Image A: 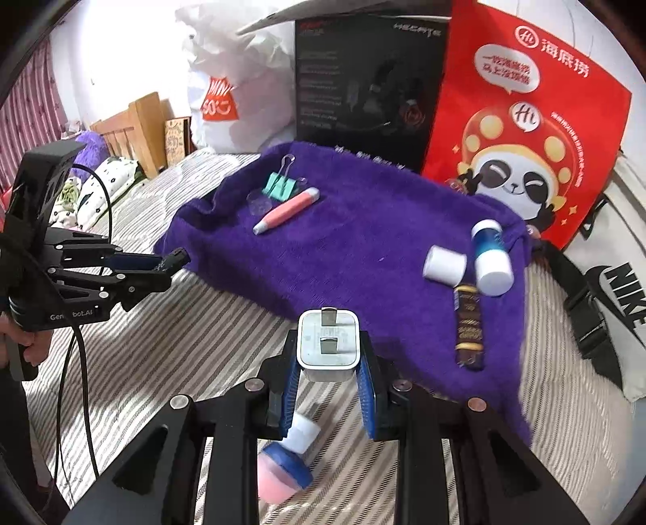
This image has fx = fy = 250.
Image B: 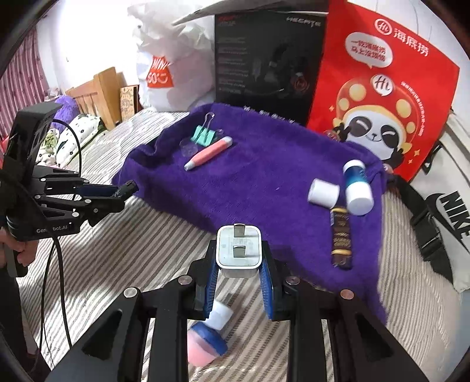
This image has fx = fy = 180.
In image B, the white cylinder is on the right.
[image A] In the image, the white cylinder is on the right.
